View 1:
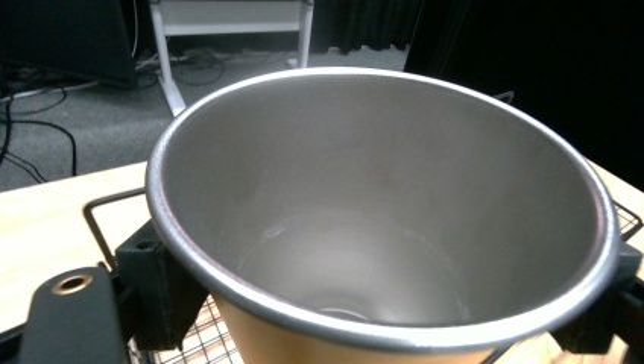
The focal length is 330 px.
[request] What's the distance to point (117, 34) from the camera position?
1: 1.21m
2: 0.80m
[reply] 1
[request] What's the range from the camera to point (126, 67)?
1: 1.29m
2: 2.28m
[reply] 1
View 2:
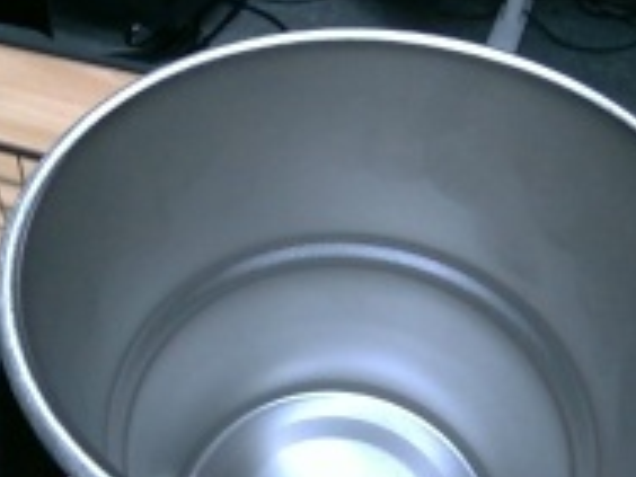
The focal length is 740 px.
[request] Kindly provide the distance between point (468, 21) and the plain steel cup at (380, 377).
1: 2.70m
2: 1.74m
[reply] 2
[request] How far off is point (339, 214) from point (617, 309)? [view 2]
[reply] 0.04m
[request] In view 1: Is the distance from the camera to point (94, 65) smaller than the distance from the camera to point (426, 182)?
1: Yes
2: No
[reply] 2
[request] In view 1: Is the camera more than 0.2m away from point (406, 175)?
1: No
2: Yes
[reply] 1
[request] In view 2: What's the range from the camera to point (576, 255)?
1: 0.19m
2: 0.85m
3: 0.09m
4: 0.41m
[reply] 3
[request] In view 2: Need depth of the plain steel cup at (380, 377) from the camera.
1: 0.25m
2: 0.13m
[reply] 2
